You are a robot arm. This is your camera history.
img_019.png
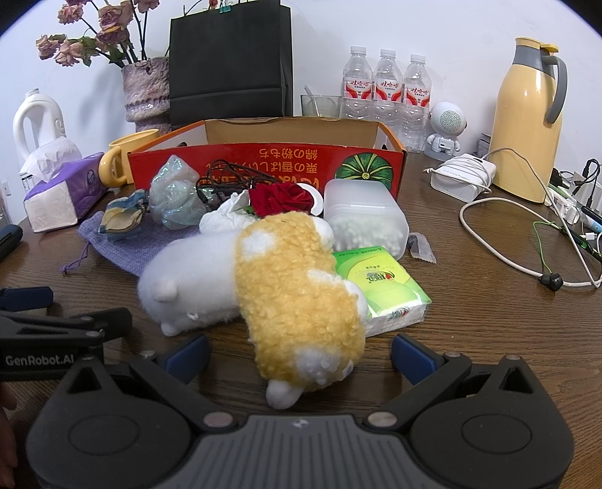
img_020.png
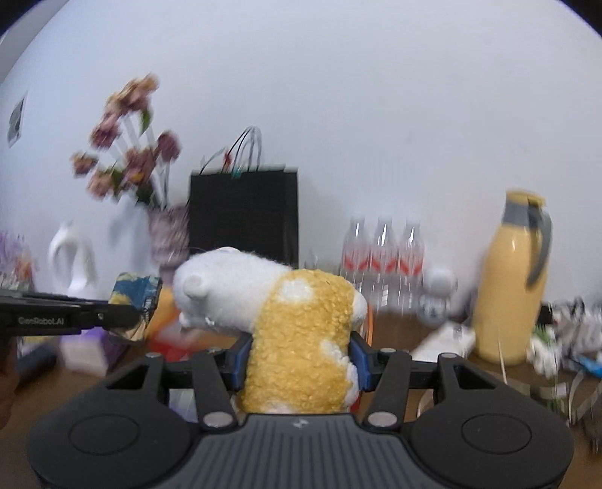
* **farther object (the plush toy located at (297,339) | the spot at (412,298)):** The spot at (412,298)
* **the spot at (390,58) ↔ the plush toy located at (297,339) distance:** 70 cm
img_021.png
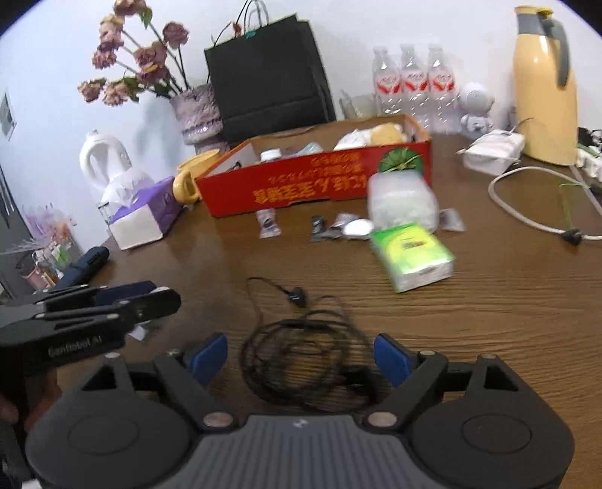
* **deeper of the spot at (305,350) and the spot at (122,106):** The spot at (122,106)
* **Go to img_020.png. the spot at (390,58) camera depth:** 50 cm
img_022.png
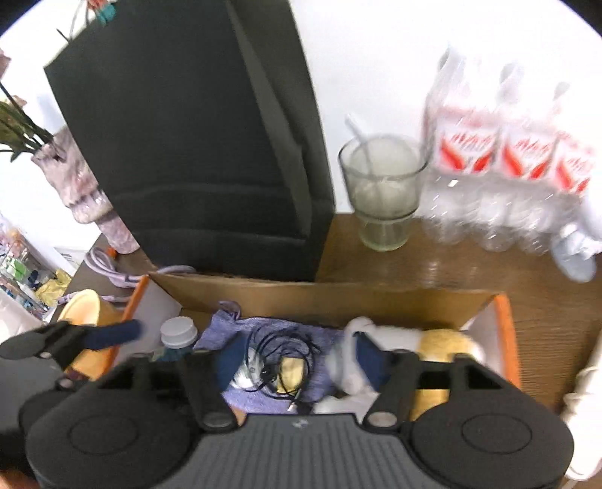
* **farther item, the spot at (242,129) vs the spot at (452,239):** The spot at (452,239)
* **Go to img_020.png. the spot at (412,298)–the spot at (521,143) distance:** 49 cm
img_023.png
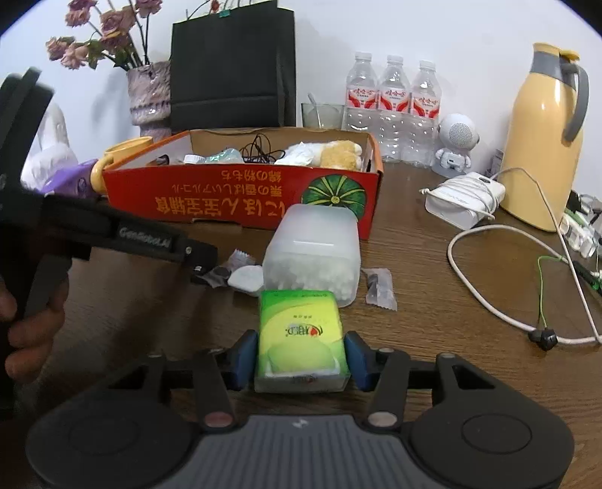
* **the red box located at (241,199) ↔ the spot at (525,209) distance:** 41 cm
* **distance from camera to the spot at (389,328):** 18 cm
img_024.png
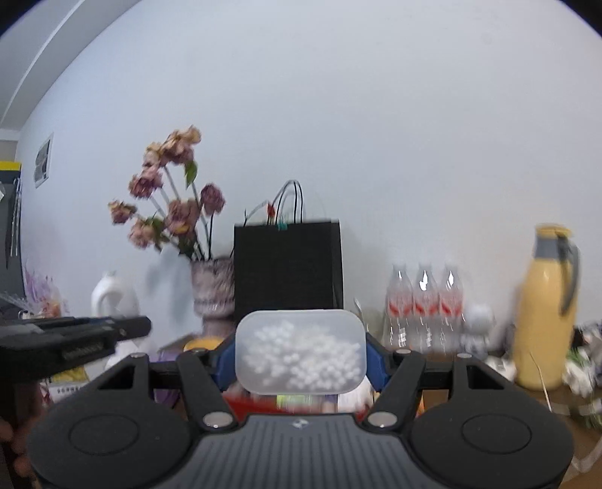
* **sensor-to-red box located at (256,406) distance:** 35 cm
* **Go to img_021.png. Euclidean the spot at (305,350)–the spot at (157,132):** 93 cm
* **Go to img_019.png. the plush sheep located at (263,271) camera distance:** 13 cm
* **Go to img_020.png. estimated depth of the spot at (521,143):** 47 cm
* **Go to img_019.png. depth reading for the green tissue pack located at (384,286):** 17 cm
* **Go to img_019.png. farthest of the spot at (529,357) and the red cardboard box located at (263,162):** The red cardboard box located at (263,162)
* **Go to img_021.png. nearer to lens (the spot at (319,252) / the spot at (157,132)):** The spot at (319,252)
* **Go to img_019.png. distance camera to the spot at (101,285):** 20 cm
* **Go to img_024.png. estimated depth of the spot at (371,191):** 65 cm
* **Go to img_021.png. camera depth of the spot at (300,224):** 33 cm
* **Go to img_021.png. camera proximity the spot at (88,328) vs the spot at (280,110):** The spot at (88,328)
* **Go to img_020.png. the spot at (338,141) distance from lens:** 60 cm
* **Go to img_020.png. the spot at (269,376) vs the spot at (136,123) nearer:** The spot at (269,376)
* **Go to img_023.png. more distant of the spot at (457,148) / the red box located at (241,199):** The spot at (457,148)
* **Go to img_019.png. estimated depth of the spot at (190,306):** 14 cm
